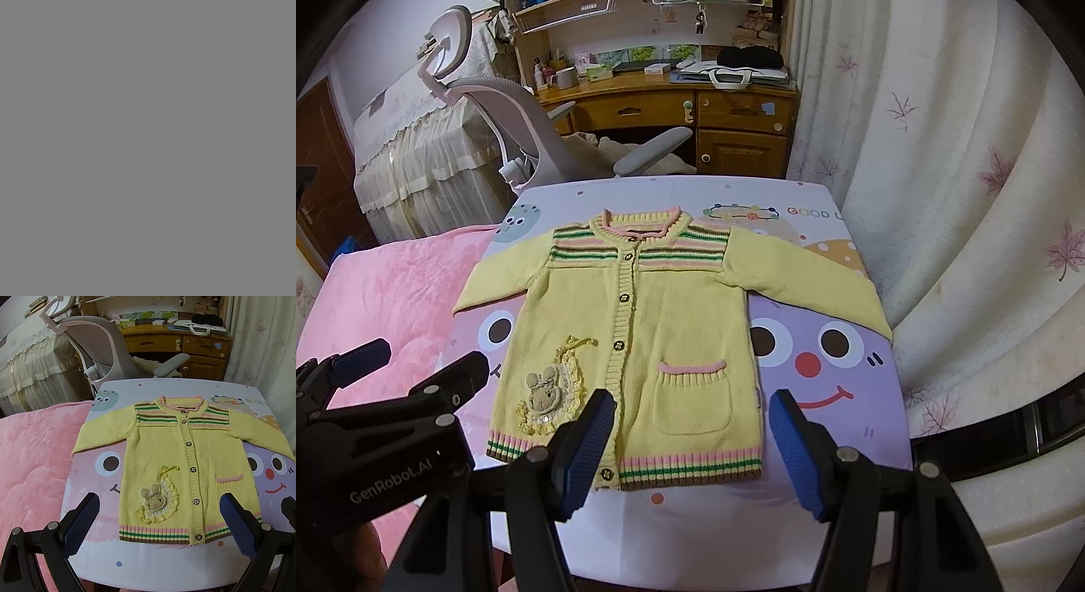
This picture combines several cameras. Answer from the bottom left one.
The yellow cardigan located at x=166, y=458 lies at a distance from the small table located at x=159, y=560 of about 0.233 m.
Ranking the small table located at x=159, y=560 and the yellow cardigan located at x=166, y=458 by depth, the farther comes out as the yellow cardigan.
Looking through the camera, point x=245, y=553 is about 0.055 m away.
